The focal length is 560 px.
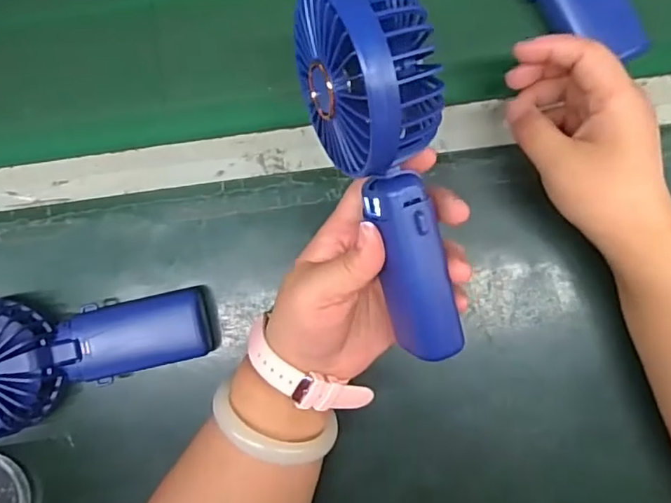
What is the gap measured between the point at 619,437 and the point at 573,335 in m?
0.070

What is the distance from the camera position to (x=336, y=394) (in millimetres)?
315

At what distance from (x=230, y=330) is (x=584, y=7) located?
1.023 ft

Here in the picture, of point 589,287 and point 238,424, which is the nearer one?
point 238,424

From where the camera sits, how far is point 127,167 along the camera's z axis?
1.251 feet

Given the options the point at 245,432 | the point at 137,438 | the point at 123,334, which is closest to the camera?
the point at 245,432

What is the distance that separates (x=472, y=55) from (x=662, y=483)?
1.020 feet

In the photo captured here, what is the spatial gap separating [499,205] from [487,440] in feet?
0.500

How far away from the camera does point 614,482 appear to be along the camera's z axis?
1.200 feet

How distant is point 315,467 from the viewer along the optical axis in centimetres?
33.1

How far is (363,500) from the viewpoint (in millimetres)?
360

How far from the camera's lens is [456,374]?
1.211ft

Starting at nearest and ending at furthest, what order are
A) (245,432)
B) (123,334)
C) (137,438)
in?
1. (245,432)
2. (123,334)
3. (137,438)

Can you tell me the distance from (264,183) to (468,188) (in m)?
0.136

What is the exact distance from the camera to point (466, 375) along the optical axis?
1.212ft

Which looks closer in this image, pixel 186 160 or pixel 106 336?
pixel 106 336

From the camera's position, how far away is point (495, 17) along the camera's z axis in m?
0.399

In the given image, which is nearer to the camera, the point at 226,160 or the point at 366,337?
the point at 366,337

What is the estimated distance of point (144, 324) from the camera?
34.5 centimetres

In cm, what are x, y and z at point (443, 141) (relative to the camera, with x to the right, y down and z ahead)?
(7.3, -7.5, 38.3)

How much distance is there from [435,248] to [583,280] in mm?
152

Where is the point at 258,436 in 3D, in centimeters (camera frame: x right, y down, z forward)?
(-4.3, 10.3, 30.9)

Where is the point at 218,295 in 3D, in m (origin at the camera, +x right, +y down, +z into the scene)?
(-0.080, 0.030, 0.379)
